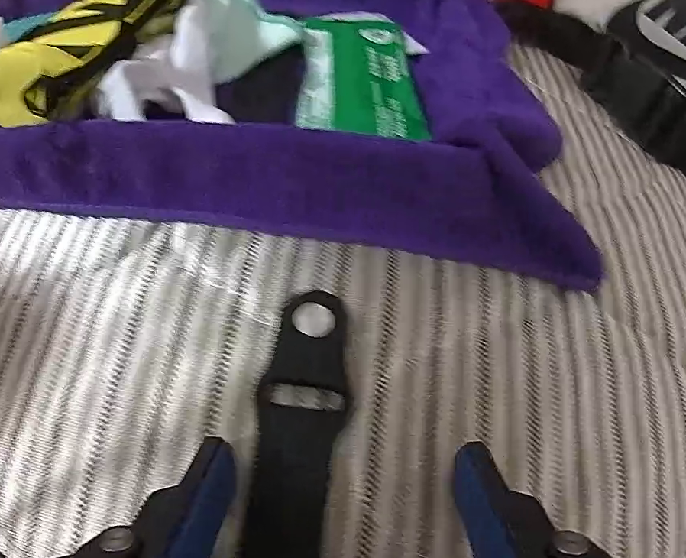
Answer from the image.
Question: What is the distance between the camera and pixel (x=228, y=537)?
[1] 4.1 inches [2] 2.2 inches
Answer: [1] 4.1 inches

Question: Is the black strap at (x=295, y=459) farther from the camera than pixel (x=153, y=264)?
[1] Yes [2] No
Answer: [2] No

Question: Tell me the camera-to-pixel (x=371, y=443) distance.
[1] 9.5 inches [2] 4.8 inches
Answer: [2] 4.8 inches

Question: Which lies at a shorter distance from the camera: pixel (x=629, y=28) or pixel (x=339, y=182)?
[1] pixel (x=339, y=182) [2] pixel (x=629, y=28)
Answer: [1] pixel (x=339, y=182)

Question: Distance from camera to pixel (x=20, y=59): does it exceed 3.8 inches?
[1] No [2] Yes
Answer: [2] Yes

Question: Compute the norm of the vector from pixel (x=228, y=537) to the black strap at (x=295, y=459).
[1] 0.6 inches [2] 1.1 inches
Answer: [2] 1.1 inches

